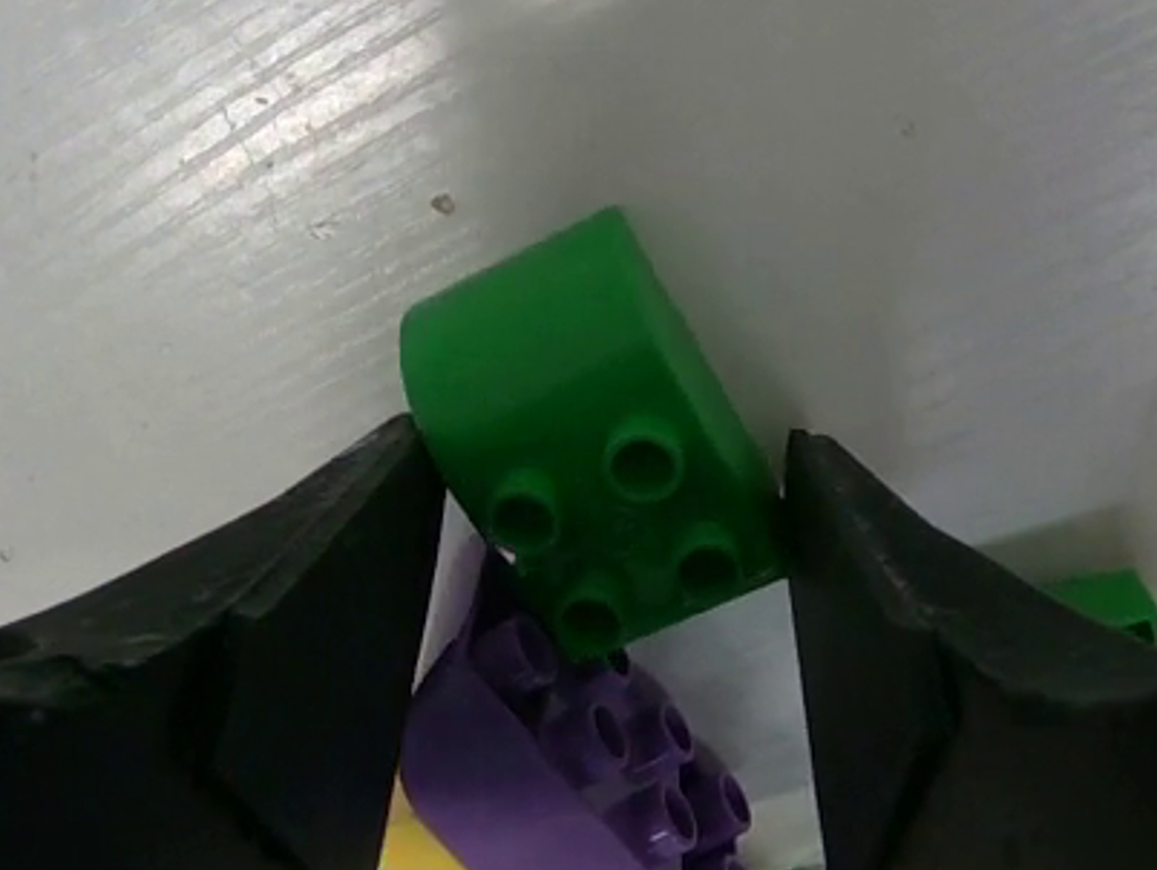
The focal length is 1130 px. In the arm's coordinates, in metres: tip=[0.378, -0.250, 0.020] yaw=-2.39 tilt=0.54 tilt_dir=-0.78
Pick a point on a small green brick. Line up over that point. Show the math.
Small green brick: pixel (585, 436)
Where the gripper would land: (607, 451)
Offset right in the image: about -0.001 m
Offset up in the image: about 0.012 m
Image right, in the arm's axes = (cos(yaw), sin(yaw)) = (cos(-2.39), sin(-2.39)) = (-0.731, -0.683)
Image up, in the arm's axes = (-sin(yaw), cos(yaw)) = (0.683, -0.731)
Move = offset right * image right + offset up * image up = -0.001 * (-0.731, -0.683) + 0.012 * (0.683, -0.731) = (0.009, -0.008) m
New position = tip + move = (0.378, -0.250) + (0.009, -0.008) = (0.387, -0.258) m
Length of the move = sqrt(0.009^2 + (-0.008)^2) = 0.012 m
Lined up before the move (within 0.02 m)? 0.012 < 0.02, so yes
